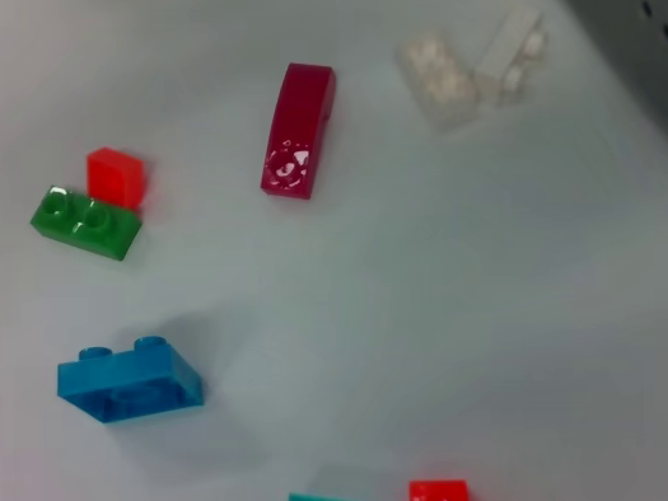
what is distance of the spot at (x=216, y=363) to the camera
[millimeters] 238 mm.
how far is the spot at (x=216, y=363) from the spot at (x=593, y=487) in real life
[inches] 4.5 in.
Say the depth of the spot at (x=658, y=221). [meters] 0.239 m.
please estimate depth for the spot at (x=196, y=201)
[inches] 10.4 in.
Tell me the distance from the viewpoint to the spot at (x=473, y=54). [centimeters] 27.3 cm.
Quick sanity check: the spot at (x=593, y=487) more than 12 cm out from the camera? Yes.
